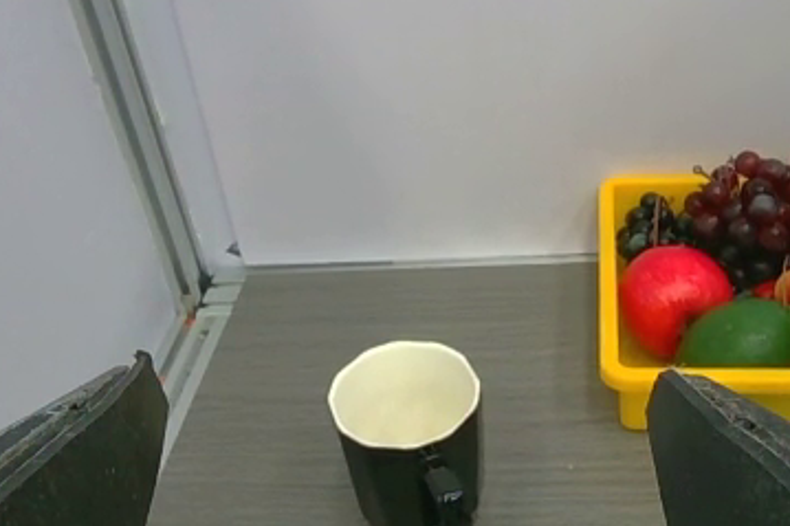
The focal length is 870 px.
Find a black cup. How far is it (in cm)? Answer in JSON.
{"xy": [408, 403], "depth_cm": 51.3}
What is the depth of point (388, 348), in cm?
50.6
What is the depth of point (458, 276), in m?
0.74
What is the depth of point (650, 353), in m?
0.61
